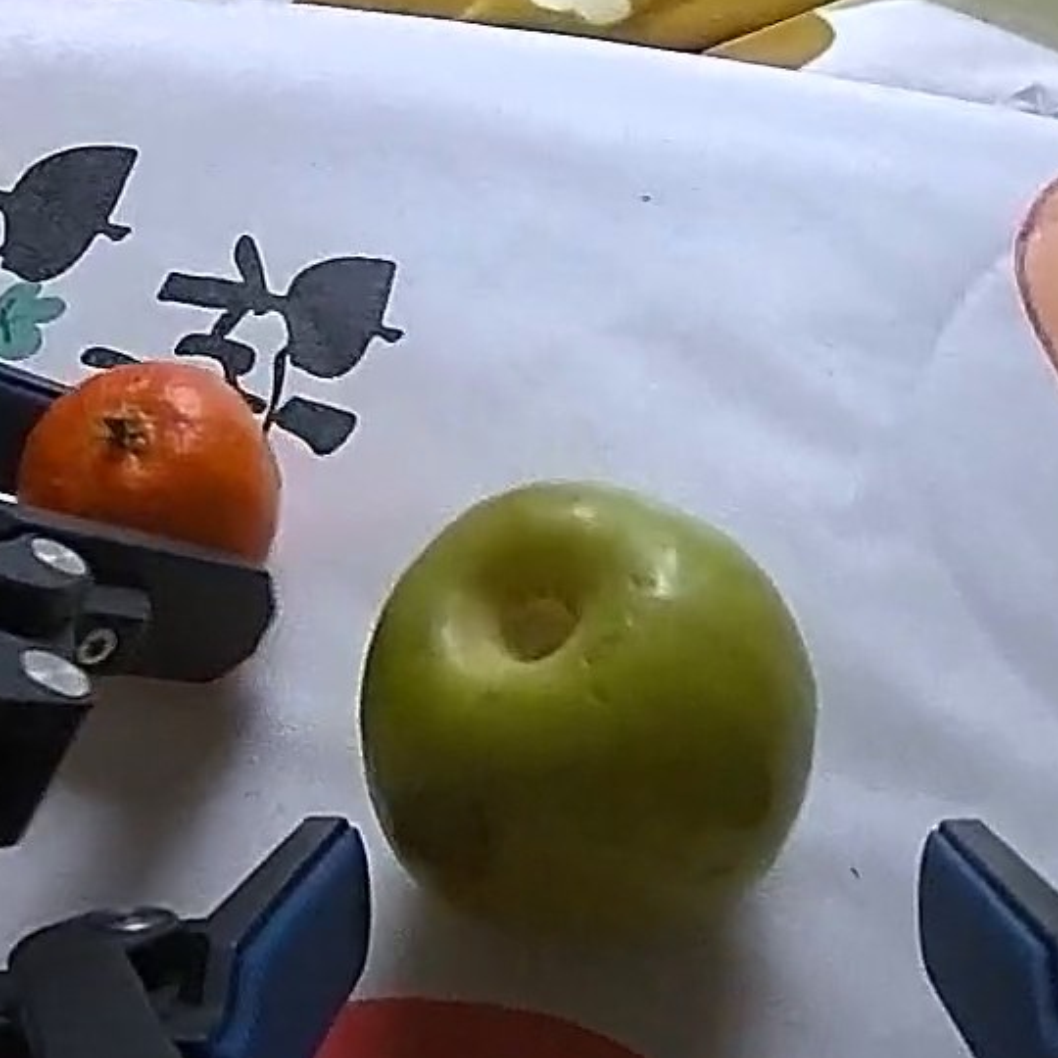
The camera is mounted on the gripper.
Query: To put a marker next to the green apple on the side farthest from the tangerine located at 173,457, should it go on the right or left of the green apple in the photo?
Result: right
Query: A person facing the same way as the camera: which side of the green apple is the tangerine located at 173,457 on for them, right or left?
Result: left
